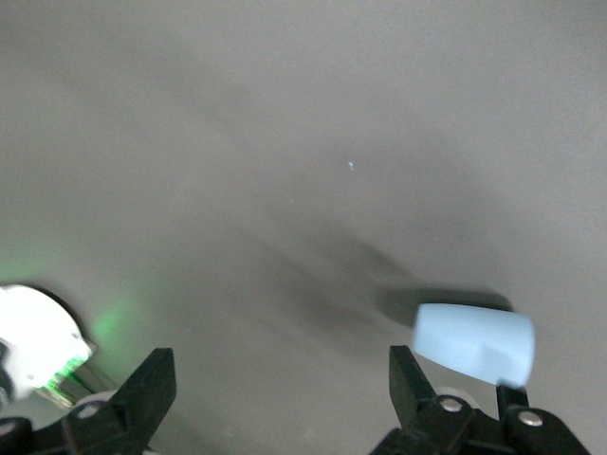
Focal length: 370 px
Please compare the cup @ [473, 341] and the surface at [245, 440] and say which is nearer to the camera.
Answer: It's the cup @ [473, 341].
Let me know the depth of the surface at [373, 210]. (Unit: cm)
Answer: Maybe 39.2 cm.
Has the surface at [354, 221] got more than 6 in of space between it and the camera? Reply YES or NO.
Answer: YES
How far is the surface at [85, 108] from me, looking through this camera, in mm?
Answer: About 412 mm.
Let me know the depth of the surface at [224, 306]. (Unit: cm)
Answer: Estimated at 50.6 cm.
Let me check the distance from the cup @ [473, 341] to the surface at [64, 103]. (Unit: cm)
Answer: About 51.6 cm.
